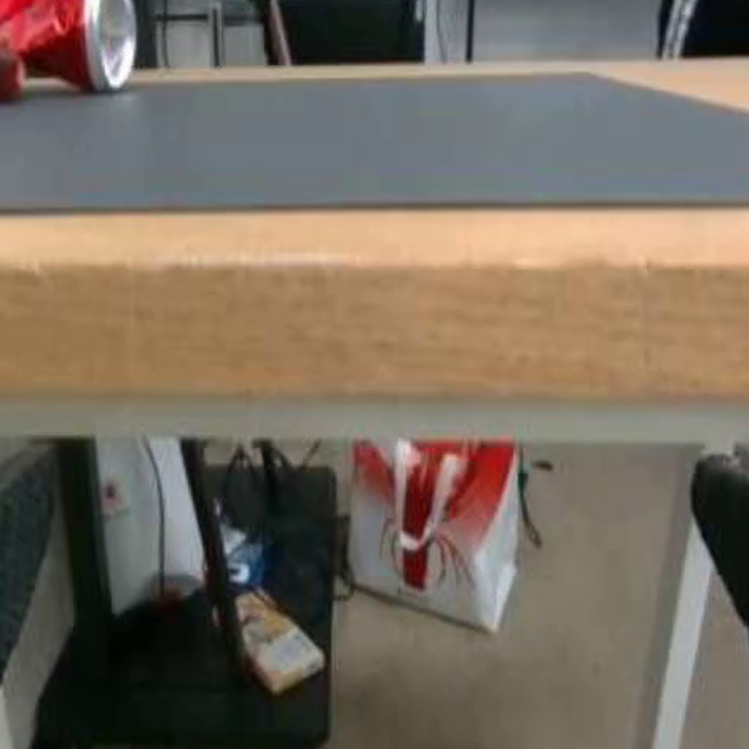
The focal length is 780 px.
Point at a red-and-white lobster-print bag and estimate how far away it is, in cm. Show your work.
Location: (432, 504)
Endpoints: (351, 531), (517, 537)
Apparent size = sqrt((517 - 351)^2 + (537 - 531)^2) = 166 px
Actual size ≈ 30.1 cm
Depth = focal length * actual size / apparent size = 780 * 30.1 / 166 = 141.4 cm
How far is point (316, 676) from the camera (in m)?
1.170
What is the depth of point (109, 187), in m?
0.196
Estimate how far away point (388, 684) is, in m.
1.290
